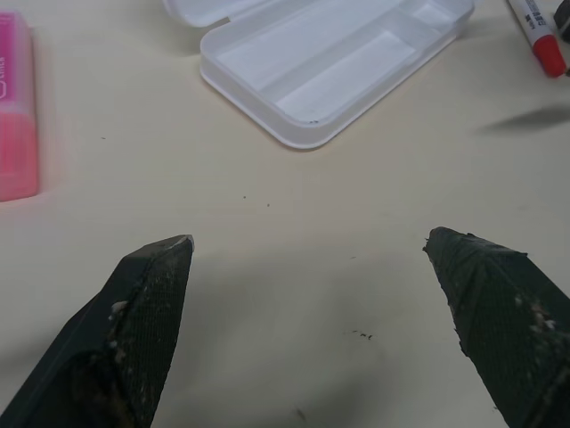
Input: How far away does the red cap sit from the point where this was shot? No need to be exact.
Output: The red cap sits about 239 millimetres away.
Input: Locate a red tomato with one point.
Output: I can't spot any red tomato.
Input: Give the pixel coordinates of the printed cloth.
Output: I can't answer that: there isn't a printed cloth in the photo.
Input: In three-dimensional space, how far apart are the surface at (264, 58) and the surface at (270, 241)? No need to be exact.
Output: Just about 116 millimetres.
